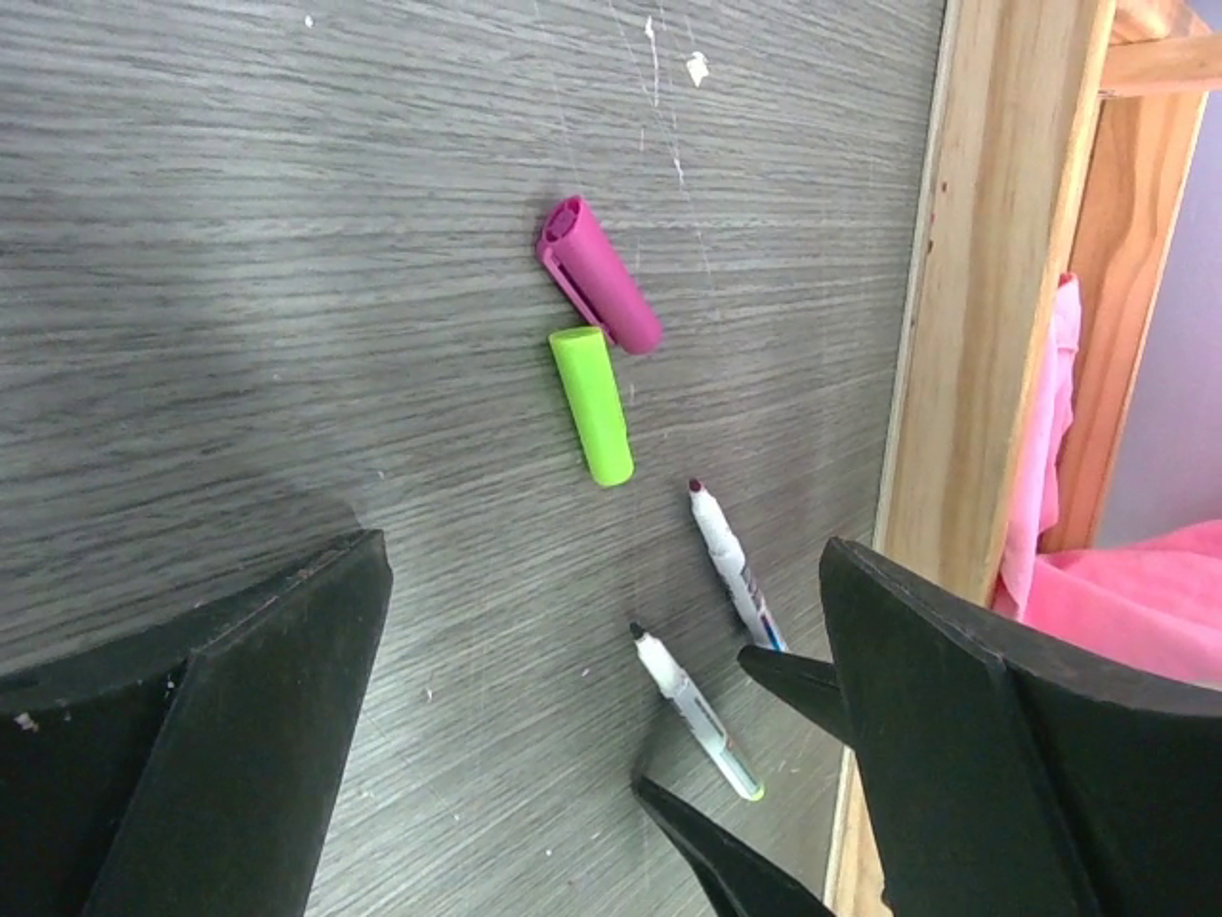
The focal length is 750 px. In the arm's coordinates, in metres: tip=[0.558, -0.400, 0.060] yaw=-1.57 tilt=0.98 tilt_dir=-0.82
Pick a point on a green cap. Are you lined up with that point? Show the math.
Green cap: at (592, 404)
Where the gripper would land if it went straight down: (492, 506)
Error right in the image ≈ 0.022 m
Error up in the image ≈ 0.022 m
Image right, in the arm's axes = (cos(yaw), sin(yaw)) = (cos(-1.57), sin(-1.57)) = (0.001, -1.000)
Image up, in the arm's axes = (-sin(yaw), cos(yaw)) = (1.000, 0.001)
Move = error right · image right + error up · image up = 0.022 · (0.001, -1.000) + 0.022 · (1.000, 0.001) = (0.022, -0.022) m
New position = tip + move = (0.558, -0.400) + (0.022, -0.022) = (0.580, -0.422) m
Distance to move = √(0.022² + (-0.022)²) = 0.031 m
Lined up (within 0.02 m)? 0.031 ≥ 0.02, so no
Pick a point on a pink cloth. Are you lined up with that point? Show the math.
Pink cloth: at (1146, 612)
Where the gripper would land if it went straight down: (492, 506)
Error right in the image ≈ 0.260 m
Error up in the image ≈ -0.086 m
Image right, in the arm's axes = (cos(yaw), sin(yaw)) = (cos(-1.57), sin(-1.57)) = (0.001, -1.000)
Image up, in the arm's axes = (-sin(yaw), cos(yaw)) = (1.000, 0.001)
Move = error right · image right + error up · image up = 0.260 · (0.001, -1.000) + (-0.086) · (1.000, 0.001) = (-0.086, -0.260) m
New position = tip + move = (0.558, -0.400) + (-0.086, -0.260) = (0.472, -0.660) m
Distance to move = √((-0.086)² + (-0.260)²) = 0.274 m
Lined up (within 0.02 m)? 0.274 ≥ 0.02, so no
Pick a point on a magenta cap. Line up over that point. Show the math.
Magenta cap: at (600, 276)
Where the gripper would land if it went straight down: (492, 506)
Error right in the image ≈ 0.022 m
Error up in the image ≈ 0.051 m
Image right, in the arm's axes = (cos(yaw), sin(yaw)) = (cos(-1.57), sin(-1.57)) = (0.001, -1.000)
Image up, in the arm's axes = (-sin(yaw), cos(yaw)) = (1.000, 0.001)
Move = error right · image right + error up · image up = 0.022 · (0.001, -1.000) + 0.051 · (1.000, 0.001) = (0.051, -0.022) m
New position = tip + move = (0.558, -0.400) + (0.051, -0.022) = (0.609, -0.422) m
Distance to move = √(0.051² + (-0.022)²) = 0.056 m
Lined up to begin with (within 0.02 m)? 0.056 ≥ 0.02, so no
